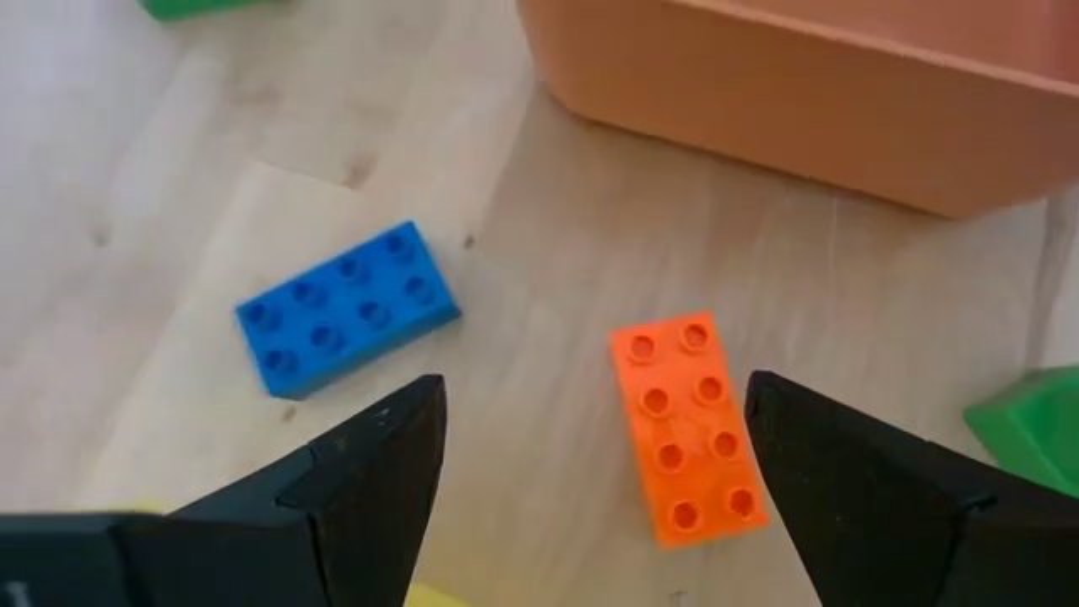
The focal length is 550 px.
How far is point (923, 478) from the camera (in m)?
0.063
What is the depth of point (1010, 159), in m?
0.141
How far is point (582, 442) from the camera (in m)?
0.175
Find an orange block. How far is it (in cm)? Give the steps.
Pixel: (685, 429)
Edges: (661, 320), (713, 538)
Span in the image = √((713 - 661)² + (538 - 320)²) = 224 px
True span ≈ 6.3 cm
Depth = focal length × true span / span in the image = 550 × 6.3 / 224 = 15.5 cm
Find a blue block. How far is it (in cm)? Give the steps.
Pixel: (344, 307)
Edges: (255, 358), (436, 267)
Span in the image = √((436 - 255)² + (358 - 267)²) = 203 px
True span ≈ 6.1 cm
Depth = focal length × true span / span in the image = 550 × 6.1 / 203 = 16.5 cm
